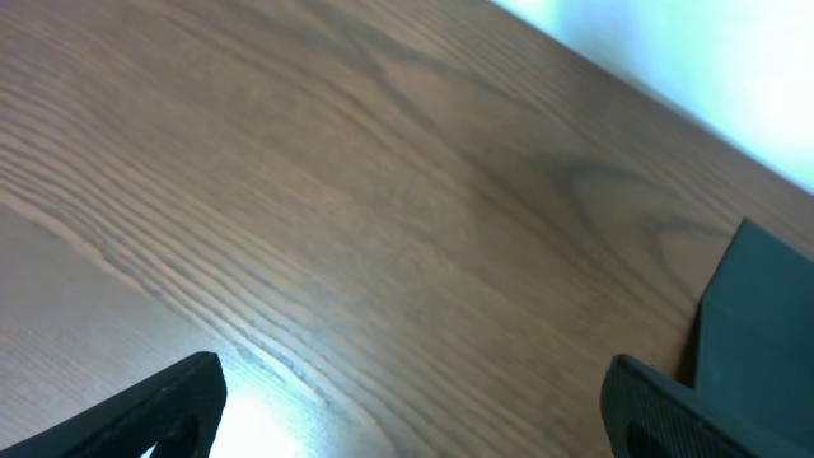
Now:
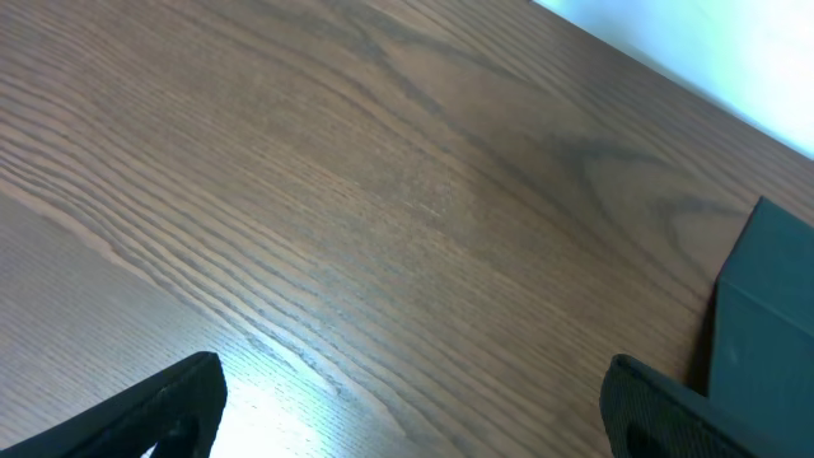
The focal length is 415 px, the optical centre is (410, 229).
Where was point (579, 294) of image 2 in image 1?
[567, 310]
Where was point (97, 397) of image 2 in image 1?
[82, 406]
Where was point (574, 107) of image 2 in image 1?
[565, 126]
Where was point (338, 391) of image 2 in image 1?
[327, 403]
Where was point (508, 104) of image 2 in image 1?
[500, 122]
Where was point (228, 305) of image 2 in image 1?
[219, 315]
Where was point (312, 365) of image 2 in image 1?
[301, 377]
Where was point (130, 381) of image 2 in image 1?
[117, 390]
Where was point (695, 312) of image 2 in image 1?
[680, 329]
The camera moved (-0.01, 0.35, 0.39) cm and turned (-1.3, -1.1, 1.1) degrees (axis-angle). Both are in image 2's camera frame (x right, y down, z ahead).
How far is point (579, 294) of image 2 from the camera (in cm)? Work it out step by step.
Same point in image 1: (567, 310)
Lens distortion: small
Corrected for the turn = (567, 310) rotated by (1.3, 1.1, -1.1) degrees = (577, 298)
Disparity in y = 298 - 294 = 4 px, too small to triangulate
Depth: about 31.9 cm
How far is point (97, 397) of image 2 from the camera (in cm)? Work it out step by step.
Same point in image 1: (82, 406)
Lens distortion: small
Corrected for the turn = (82, 406) rotated by (1.3, 1.1, -1.1) degrees = (101, 399)
Disparity in x = 101 - 97 = 4 px, too small to triangulate
Depth: about 30.3 cm
